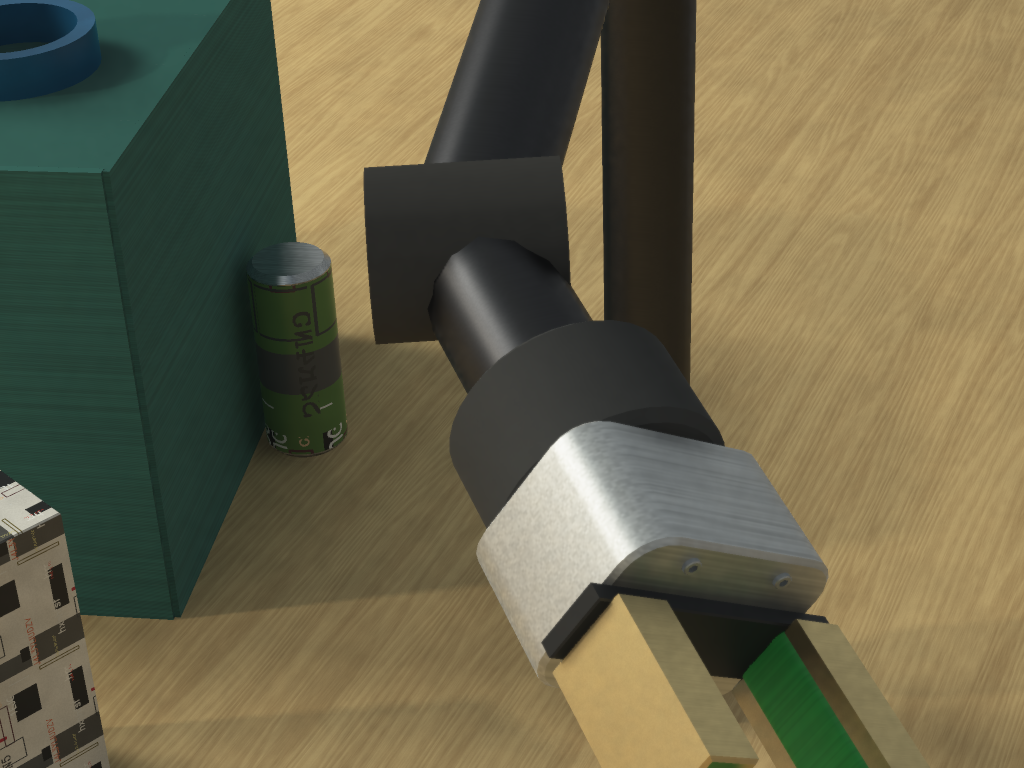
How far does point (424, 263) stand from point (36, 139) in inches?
20.42

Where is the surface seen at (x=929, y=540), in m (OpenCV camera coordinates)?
(0.249, 0.094, 1.196)

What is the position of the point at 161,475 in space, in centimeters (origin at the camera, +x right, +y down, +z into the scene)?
(-19.5, 5.1, 111.6)

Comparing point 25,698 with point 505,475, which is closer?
point 505,475

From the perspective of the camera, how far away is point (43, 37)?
1165 millimetres

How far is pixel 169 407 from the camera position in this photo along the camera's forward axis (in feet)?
3.69

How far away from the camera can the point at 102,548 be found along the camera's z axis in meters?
1.14

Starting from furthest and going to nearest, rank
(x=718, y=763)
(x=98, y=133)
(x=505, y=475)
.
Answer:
(x=98, y=133)
(x=505, y=475)
(x=718, y=763)

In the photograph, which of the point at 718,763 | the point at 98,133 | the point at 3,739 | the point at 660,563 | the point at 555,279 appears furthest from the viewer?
the point at 98,133

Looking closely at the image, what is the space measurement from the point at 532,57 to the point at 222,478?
0.65 meters

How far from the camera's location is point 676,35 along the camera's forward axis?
86.3 cm

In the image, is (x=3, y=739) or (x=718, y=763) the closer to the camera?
(x=718, y=763)

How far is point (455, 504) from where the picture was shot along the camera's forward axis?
124.8cm

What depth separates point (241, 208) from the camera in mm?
1256

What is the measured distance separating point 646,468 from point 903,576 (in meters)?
0.69

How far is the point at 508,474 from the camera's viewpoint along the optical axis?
532 mm

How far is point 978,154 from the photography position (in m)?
1.64

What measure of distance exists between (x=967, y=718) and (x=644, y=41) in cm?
42.3

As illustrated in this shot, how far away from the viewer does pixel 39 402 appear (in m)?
1.09

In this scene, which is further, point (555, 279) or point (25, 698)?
point (25, 698)

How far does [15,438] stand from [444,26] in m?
0.93

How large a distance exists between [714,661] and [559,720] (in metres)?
0.56

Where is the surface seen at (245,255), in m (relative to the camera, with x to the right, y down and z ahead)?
(-0.169, -0.081, 1.269)
